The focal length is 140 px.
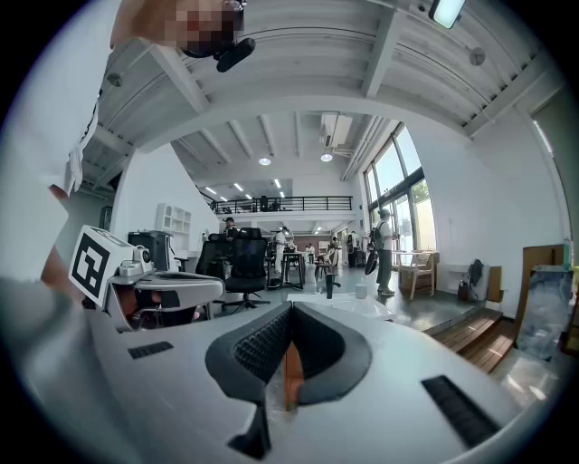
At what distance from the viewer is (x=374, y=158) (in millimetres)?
5363

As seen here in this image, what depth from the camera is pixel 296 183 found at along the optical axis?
318.76 inches

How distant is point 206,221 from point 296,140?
20.062 feet

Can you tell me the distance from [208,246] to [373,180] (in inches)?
284.71

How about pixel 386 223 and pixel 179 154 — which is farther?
pixel 179 154

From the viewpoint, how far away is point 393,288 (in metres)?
2.555

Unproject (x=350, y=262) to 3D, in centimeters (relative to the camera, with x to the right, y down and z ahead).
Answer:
(298.0, 158.7, 650.8)

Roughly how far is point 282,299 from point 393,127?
6.449m

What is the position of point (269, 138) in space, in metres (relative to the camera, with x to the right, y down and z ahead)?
(-1.179, -4.857, 6.306)

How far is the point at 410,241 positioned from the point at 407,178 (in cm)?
202.0

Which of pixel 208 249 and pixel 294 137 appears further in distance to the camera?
pixel 294 137

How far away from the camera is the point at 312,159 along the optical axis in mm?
8043

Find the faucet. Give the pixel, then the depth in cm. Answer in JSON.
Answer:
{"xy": [328, 286], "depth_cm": 100.6}

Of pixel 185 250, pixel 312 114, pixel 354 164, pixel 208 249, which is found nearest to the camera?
pixel 208 249

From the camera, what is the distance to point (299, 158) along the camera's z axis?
7.846 m

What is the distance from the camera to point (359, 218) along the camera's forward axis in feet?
22.820

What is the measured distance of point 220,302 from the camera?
5.895 ft

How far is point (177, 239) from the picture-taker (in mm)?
3471
